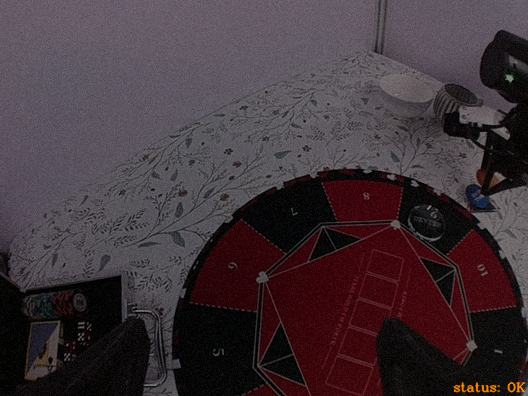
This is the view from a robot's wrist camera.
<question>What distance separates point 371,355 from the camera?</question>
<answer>266 millimetres.</answer>
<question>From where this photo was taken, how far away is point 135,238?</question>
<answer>408 millimetres.</answer>
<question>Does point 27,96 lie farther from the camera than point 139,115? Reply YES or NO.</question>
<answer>NO.</answer>
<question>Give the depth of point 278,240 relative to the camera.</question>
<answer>380 millimetres.</answer>
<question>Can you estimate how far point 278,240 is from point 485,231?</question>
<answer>326 millimetres.</answer>
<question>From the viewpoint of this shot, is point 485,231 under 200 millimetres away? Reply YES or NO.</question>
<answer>NO.</answer>
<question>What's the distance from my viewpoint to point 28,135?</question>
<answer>370 millimetres.</answer>
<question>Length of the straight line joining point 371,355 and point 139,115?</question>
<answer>547 millimetres.</answer>
